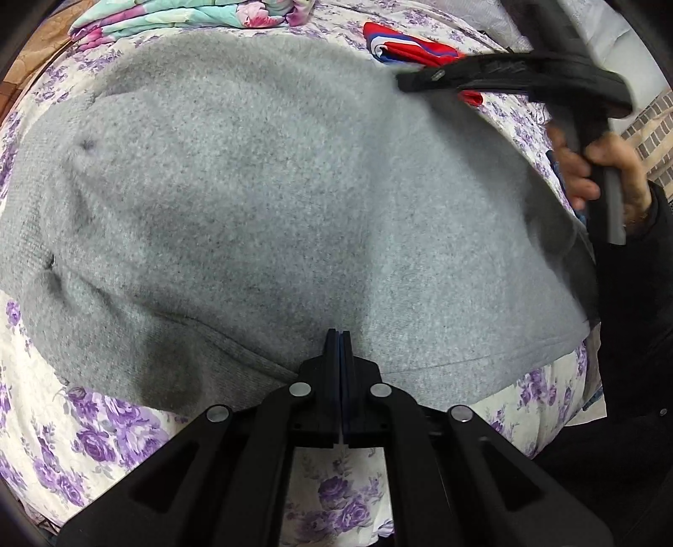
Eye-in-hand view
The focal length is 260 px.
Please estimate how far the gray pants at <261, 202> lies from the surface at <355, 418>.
99 millimetres

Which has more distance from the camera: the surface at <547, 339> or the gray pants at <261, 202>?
the surface at <547, 339>

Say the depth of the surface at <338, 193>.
134 millimetres

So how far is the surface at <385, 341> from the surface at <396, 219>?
70 millimetres

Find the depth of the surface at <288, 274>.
113 millimetres

